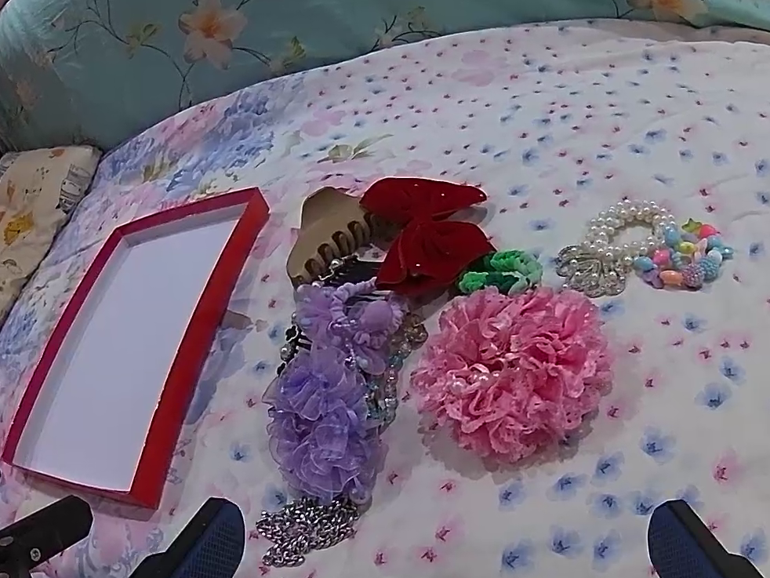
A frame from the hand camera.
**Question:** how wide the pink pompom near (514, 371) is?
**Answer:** 9.2 cm

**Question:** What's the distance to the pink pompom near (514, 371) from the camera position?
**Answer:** 21.2 cm

